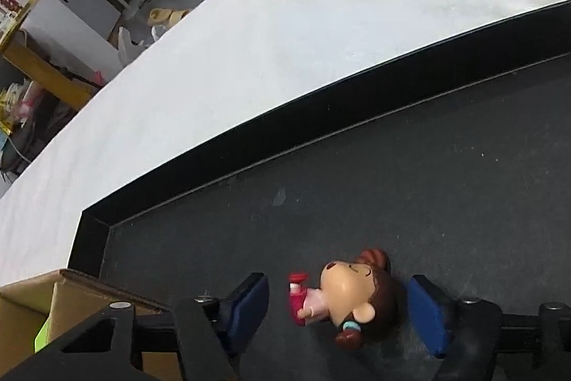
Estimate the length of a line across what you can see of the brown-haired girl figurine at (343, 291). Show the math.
Actual span ≈ 3.4 cm
Edges: (334, 261), (361, 345)
Span in the image = sqrt((361 - 334)^2 + (345 - 261)^2) = 88 px
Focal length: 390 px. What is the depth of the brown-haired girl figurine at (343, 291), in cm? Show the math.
Distance from the camera = focal length * actual span / span in the image = 390 * 3.4 / 88 = 15.1 cm
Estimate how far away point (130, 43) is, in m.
1.283
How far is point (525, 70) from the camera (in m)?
0.178
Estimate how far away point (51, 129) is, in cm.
127.9
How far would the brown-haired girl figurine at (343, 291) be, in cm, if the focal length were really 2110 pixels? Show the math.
Distance from the camera = focal length * actual span / span in the image = 2110 * 3.4 / 88 = 81.5 cm
